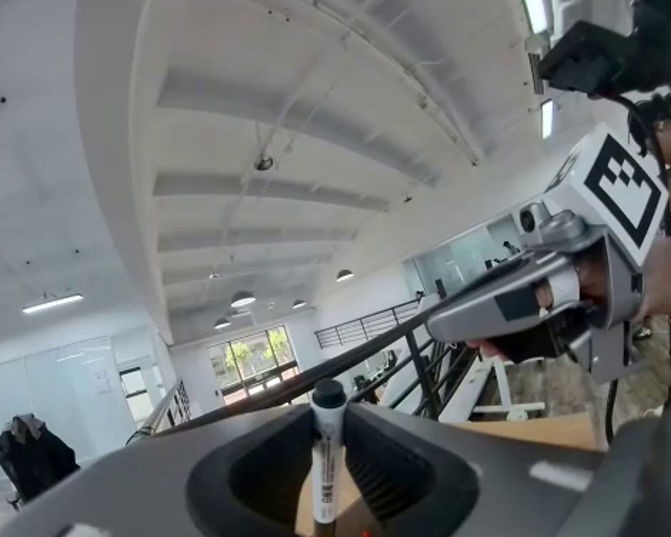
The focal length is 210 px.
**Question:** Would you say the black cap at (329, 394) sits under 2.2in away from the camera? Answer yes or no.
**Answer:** no

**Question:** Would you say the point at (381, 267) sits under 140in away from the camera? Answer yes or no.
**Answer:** no

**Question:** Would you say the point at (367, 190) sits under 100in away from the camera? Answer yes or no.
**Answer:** no

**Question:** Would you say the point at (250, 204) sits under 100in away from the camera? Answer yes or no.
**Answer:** no

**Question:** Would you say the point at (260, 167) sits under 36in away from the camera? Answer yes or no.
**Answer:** no

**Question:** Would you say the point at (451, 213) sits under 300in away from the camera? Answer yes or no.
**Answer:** yes

